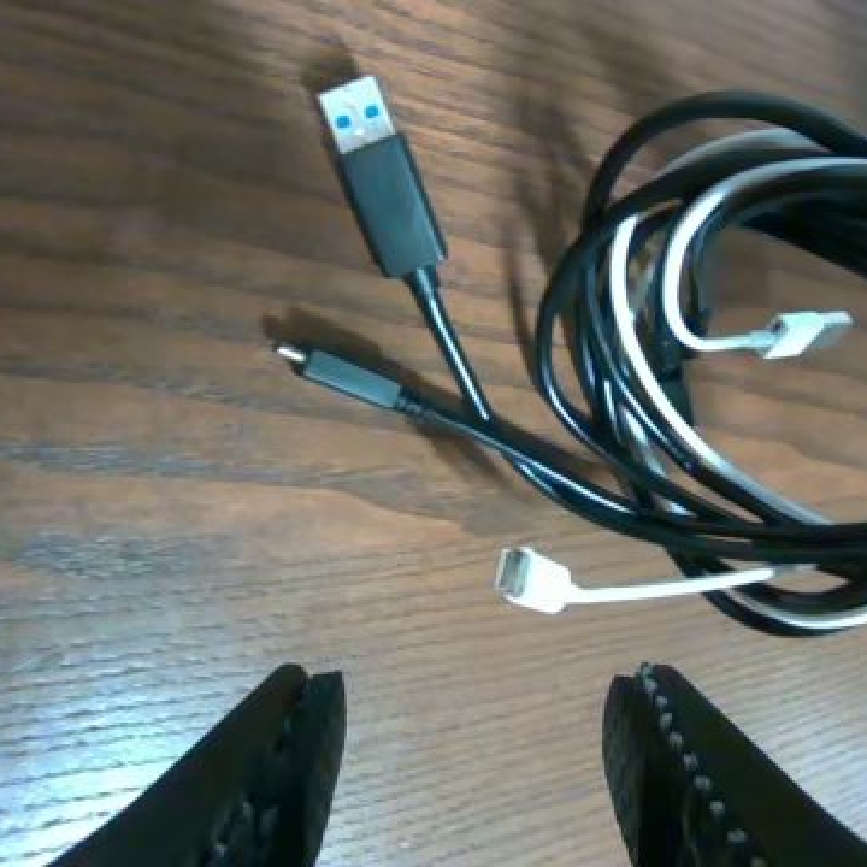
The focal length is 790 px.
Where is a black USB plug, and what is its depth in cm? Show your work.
Location: (381, 177)
Endpoints: (347, 85), (416, 273)
Size in pixels = √((416 - 347)² + (273 - 85)²) = 200 px
Physical size ≈ 3.9 cm
Distance = focal length × physical size / size in pixels = 790 × 3.9 / 200 = 15.4 cm
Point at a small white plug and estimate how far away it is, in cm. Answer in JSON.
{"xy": [535, 586], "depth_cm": 15.3}
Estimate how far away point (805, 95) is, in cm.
24.8
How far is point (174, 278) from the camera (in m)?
0.152
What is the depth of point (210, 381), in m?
0.156
